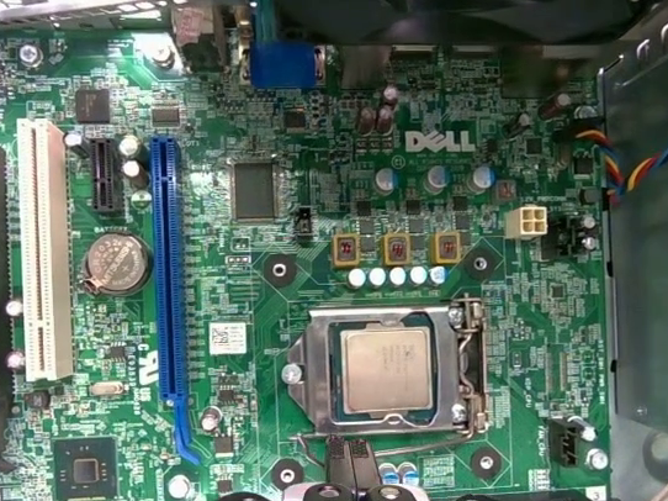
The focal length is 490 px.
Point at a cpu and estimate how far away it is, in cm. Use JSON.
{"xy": [387, 369], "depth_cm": 17.6}
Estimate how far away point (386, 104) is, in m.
0.171
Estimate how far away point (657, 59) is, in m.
0.168
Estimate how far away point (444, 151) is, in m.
0.183
